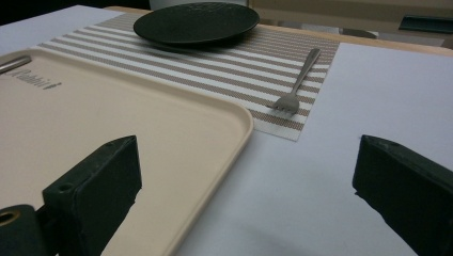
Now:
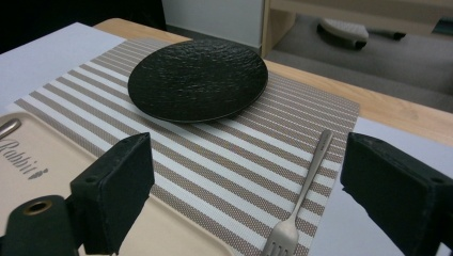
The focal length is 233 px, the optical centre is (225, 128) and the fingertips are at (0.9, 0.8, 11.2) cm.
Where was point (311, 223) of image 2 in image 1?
[309, 97]
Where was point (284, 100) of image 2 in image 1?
[274, 37]
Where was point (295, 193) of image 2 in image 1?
[292, 82]
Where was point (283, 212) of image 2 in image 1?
[283, 93]
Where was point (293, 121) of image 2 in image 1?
[284, 46]
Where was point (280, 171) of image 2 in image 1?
[276, 72]
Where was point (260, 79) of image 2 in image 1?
[251, 20]
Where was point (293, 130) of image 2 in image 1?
[285, 51]
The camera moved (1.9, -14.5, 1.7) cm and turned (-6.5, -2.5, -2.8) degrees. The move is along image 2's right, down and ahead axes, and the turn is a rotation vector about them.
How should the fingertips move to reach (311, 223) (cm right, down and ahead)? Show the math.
Same point in image 1: (309, 97)
Lens distortion: small
Without the rotation = (309, 97) rotated by (6.5, 2.5, 2.8) degrees = (325, 73)
Shift in y = 73 - 223 = -150 px
Pixels from centre = 73 - 128 = -55 px
Depth = (focal length * move down - pixels from centre * move ahead) / shift = (233 * (-14.5) - (-55) * 1.7) / (-150) = (-3378.5 - (-93.5)) / (-150) = -3285 / (-150) = 21.9 cm
Right of the camera = (x - centre x) * depth / focal length = (311 - 225) * 21.9 / 233 = 8.1 cm
Down from the camera = (y - centre y) * depth / focal length = (223 - 128) * 21.9 / 233 = 8.9 cm
Offset = (right, down, depth) - fingertips = (8.1, 8.9, 21.9) - (0.9, 0.8, 11.2) = (7.2, 8.1, 10.7) cm
Between the fingers? no
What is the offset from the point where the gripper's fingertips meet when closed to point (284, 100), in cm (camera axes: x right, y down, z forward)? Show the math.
Same point in image 1: (274, 37)
Lens distortion: small
Without the rotation = (274, 37) rotated by (6.5, 2.5, 2.8) degrees = (293, 7)
Shift in y = 7 - 100 = -93 px
Pixels from centre = 7 - 128 = -121 px
Depth = (focal length * move down - pixels from centre * move ahead) / shift = (233 * (-14.5) - (-121) * 1.7) / (-93) = (-3378.5 - (-205.7)) / (-93) = -3172.8 / (-93) = 34.1 cm
Right of the camera = (x - centre x) * depth / focal length = (284 - 225) * 34.1 / 233 = 8.6 cm
Down from the camera = (y - centre y) * depth / focal length = (100 - 128) * 34.1 / 233 = -4.1 cm
Offset = (right, down, depth) - fingertips = (8.6, -4.1, 34.1) - (0.9, 0.8, 11.2) = (7.7, -4.9, 22.9) cm
Between the fingers? no
